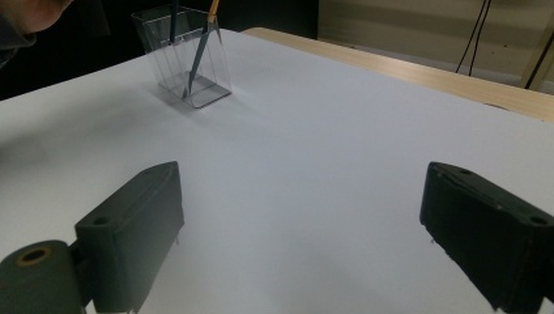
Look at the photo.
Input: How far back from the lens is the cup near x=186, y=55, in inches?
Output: ~12.7 in
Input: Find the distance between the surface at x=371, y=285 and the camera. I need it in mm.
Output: ~175 mm
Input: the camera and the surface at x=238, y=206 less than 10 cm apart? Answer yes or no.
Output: no
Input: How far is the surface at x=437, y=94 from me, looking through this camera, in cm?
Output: ~33.2 cm
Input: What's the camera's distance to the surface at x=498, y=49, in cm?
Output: ~117.5 cm
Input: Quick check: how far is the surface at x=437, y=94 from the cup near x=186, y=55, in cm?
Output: ~29.5 cm
